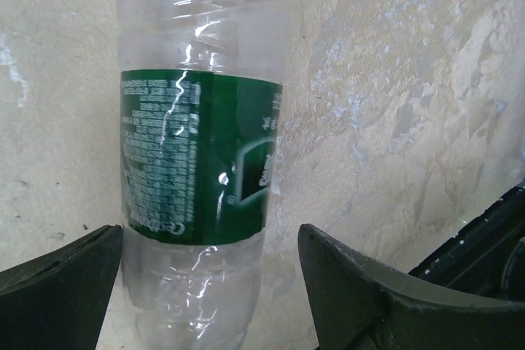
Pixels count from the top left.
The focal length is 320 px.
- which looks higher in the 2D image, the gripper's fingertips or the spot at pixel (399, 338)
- the gripper's fingertips
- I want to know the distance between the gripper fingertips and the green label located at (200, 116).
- 6.9 centimetres
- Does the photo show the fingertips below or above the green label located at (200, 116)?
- below
